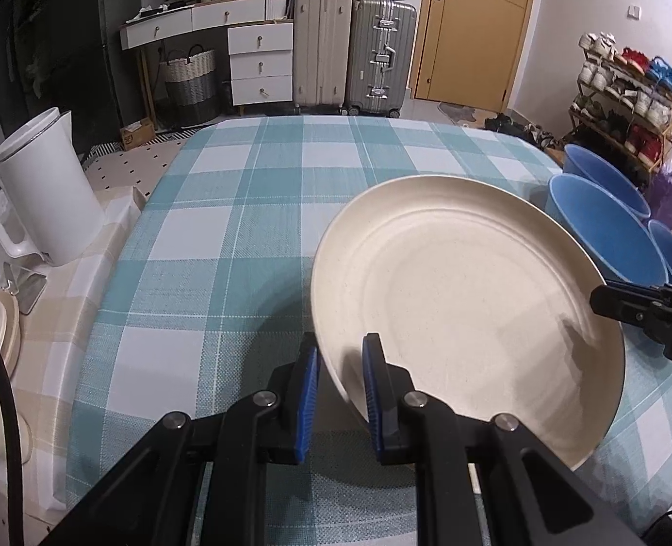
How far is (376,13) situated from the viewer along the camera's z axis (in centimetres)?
125.3

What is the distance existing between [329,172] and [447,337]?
0.308 metres

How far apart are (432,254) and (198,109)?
2.074 meters

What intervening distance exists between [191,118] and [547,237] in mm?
2146

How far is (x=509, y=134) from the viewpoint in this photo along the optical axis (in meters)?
1.760

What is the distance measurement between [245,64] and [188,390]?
6.277 ft

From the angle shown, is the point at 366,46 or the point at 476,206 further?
the point at 366,46

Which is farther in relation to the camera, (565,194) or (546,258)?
(565,194)

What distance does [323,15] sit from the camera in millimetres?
1246

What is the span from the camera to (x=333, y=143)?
46.0 centimetres

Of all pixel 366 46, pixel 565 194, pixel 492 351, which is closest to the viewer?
pixel 492 351

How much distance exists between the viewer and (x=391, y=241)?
0.598 feet

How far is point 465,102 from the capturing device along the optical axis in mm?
2277

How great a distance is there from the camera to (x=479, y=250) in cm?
18.9

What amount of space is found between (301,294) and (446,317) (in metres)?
0.139

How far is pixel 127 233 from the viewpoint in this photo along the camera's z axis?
47.7cm

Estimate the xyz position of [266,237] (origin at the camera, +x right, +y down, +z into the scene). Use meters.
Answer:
(-0.073, -0.037, 0.307)

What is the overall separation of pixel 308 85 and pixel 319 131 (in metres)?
1.459

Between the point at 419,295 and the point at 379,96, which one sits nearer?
the point at 419,295

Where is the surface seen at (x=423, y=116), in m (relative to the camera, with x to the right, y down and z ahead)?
(0.671, -1.194, 1.994)

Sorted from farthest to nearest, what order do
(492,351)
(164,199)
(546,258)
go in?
(164,199)
(546,258)
(492,351)

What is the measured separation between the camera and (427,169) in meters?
0.422

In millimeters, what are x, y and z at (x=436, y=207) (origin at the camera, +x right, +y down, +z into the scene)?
(72, -46, 202)
